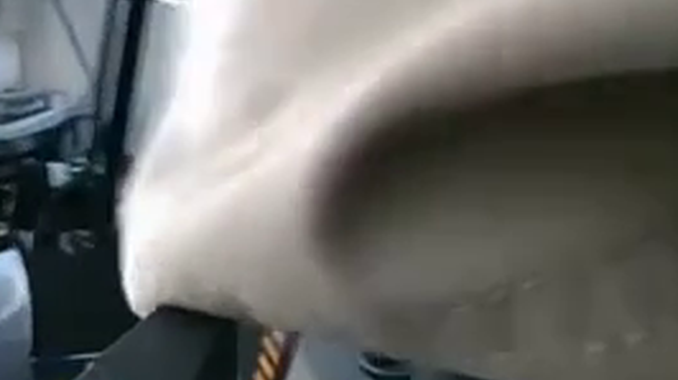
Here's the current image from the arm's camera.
Operator: Tell me the distance from the viewpoint to pixel <416, 235>. Measure in cm. Return JSON.
Robot: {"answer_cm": 7.6}
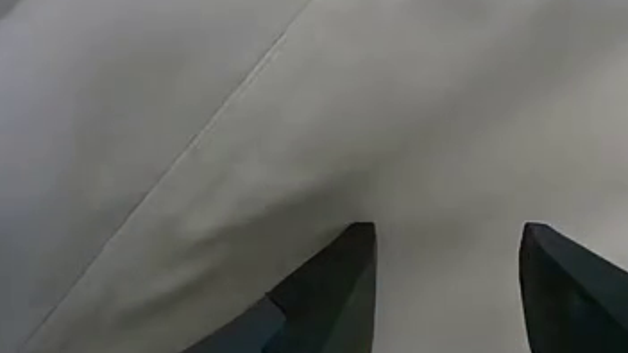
Operator: Tell me the distance from the viewpoint to pixel <301, 312>. Measure in cm. Return JSON.
Robot: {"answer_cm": 7.0}
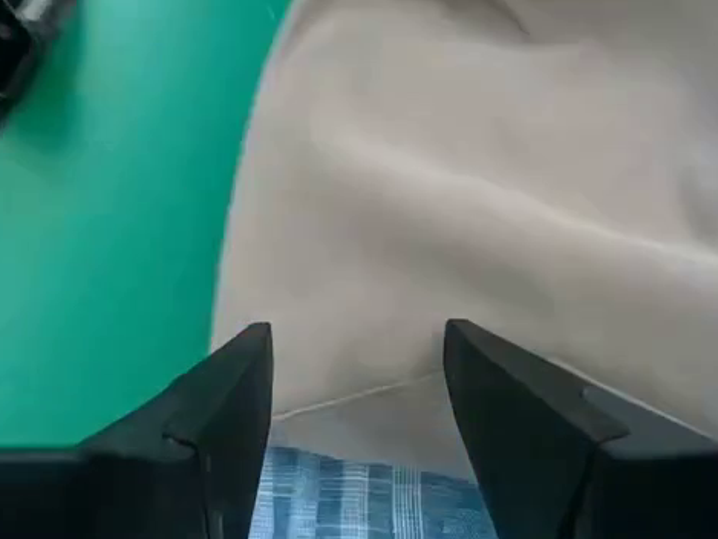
Operator: Tell me the distance from the viewpoint to pixel <51, 184>. Measure in cm. Return JSON.
Robot: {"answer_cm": 25.7}
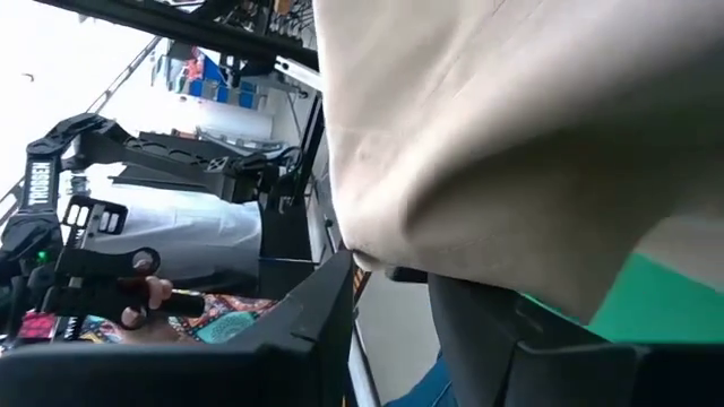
Operator: Tell me the distance from the viewpoint to pixel <627, 374>. Measure in cm. Return JSON.
Robot: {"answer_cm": 4.0}
